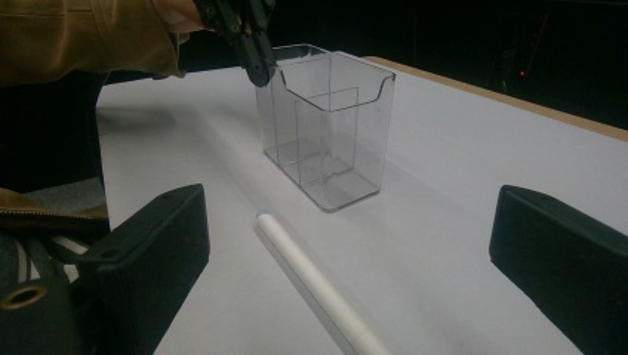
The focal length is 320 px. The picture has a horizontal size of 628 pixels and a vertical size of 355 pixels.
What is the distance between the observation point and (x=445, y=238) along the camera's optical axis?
0.235 m

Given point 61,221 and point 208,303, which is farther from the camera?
point 61,221

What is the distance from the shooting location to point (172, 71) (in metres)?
0.369

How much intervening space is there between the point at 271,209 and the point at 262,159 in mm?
86

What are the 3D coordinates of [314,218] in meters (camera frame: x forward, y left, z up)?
(0.255, -0.001, -0.032)

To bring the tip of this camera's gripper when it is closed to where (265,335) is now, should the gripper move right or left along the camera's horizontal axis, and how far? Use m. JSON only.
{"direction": "left", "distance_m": 0.035}

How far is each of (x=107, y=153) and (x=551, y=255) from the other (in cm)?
38.6

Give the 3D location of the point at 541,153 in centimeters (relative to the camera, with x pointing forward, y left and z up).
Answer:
(34.3, -24.5, 2.6)

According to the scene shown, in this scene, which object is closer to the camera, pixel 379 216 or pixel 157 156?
pixel 379 216

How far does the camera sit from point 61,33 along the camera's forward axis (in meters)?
0.330

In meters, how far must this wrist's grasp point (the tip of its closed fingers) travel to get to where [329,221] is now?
0.143

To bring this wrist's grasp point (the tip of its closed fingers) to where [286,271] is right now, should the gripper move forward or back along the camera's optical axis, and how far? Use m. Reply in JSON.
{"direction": "forward", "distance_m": 0.097}

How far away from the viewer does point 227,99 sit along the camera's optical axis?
0.485 meters

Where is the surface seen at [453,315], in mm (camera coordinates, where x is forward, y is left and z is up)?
(183, -80, -79)

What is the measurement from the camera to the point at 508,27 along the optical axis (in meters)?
1.812

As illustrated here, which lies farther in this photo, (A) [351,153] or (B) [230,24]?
(B) [230,24]

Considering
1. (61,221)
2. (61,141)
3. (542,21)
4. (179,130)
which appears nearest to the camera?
(61,221)

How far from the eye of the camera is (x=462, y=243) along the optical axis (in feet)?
0.759

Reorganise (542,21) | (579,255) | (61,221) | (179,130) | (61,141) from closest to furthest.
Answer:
(579,255) < (61,221) < (179,130) < (61,141) < (542,21)

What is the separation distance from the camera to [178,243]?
2.82 inches

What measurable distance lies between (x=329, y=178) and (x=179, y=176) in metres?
0.152

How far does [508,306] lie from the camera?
0.187 meters

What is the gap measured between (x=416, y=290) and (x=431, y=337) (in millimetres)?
30

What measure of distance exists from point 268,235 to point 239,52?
0.158 m

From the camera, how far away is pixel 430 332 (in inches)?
6.87

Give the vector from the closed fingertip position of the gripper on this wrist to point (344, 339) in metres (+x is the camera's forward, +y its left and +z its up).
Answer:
(0.058, -0.007, -0.080)
